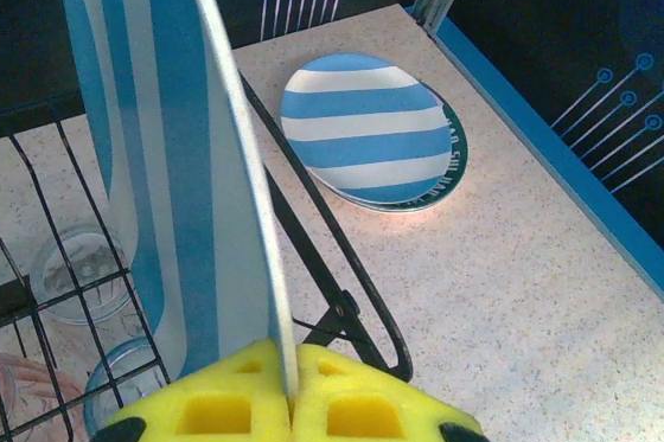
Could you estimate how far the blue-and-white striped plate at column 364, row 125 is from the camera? Its depth is about 522 mm.
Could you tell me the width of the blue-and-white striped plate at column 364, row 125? The blue-and-white striped plate at column 364, row 125: about 200 mm.
